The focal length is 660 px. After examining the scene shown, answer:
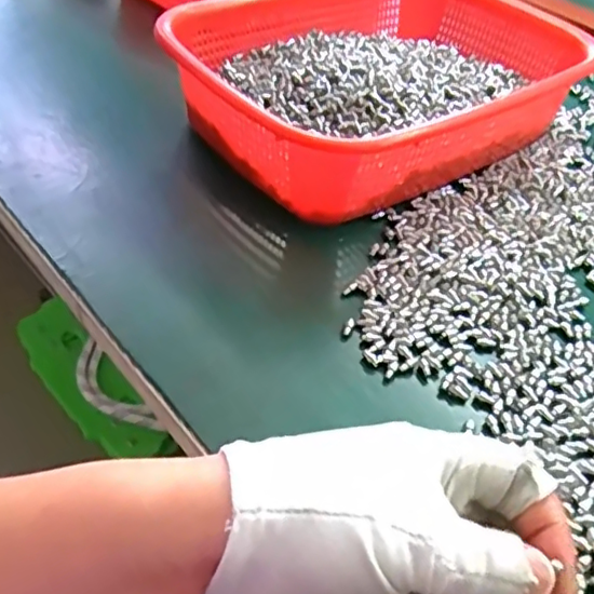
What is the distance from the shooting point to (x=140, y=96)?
33.36 inches

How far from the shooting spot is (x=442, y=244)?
39.9 cm

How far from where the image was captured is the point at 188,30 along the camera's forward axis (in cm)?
44.0

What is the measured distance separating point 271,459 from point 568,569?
0.099 m

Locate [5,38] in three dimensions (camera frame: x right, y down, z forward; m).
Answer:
(-0.339, -0.301, 0.760)

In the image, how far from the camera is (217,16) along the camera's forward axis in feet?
1.505

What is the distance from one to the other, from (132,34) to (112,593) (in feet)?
2.219

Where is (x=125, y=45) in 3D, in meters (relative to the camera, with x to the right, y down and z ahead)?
(-0.202, -0.296, 0.769)

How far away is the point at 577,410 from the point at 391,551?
0.528 feet

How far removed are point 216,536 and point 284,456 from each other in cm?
3.5

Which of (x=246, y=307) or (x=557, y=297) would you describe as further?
(x=246, y=307)

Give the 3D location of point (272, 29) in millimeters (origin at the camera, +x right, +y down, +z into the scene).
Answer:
(-19, -205, 500)

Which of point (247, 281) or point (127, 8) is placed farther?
point (127, 8)

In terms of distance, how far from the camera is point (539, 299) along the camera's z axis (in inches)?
14.55

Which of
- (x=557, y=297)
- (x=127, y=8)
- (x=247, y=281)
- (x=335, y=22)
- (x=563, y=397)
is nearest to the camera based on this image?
(x=563, y=397)

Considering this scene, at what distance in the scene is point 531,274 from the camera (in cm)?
38.3

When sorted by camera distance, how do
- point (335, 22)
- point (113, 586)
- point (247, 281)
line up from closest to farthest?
1. point (113, 586)
2. point (247, 281)
3. point (335, 22)

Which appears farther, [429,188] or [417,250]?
[429,188]

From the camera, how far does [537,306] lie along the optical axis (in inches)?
14.41

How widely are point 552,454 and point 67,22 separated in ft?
2.232

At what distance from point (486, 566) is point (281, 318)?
0.252 m

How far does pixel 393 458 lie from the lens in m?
0.229

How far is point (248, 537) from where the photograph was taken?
0.200 meters
